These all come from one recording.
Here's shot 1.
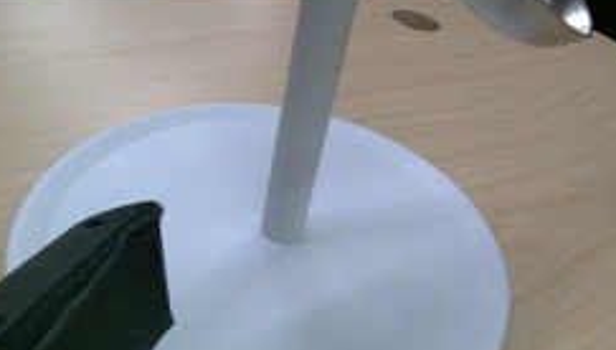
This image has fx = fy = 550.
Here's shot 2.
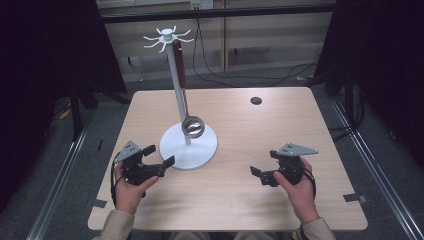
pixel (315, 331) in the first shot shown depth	206 millimeters.
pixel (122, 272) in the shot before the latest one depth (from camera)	83 millimeters.
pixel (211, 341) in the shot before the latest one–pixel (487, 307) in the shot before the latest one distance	114 millimeters.
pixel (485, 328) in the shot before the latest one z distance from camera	218 millimeters.
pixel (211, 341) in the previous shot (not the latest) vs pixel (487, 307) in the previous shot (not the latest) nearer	Pixel (211, 341) in the previous shot (not the latest).
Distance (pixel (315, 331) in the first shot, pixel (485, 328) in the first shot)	71 millimeters.
